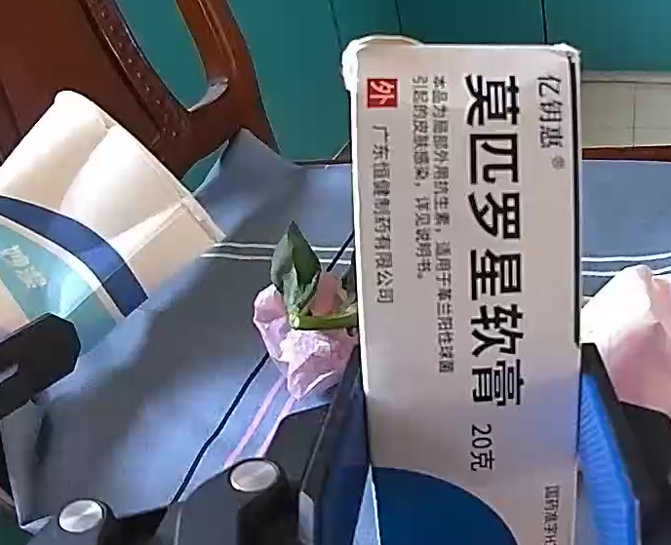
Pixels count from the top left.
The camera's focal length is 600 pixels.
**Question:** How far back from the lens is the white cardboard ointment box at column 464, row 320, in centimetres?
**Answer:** 10.5 cm

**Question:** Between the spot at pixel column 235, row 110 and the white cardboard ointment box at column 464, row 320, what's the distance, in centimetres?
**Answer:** 46.2 cm

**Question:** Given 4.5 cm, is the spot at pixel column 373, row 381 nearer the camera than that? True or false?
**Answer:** false

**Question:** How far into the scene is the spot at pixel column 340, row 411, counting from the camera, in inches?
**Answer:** 4.0 in

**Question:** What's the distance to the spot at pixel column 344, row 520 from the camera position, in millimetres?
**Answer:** 89 mm

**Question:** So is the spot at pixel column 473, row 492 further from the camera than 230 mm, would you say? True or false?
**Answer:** false

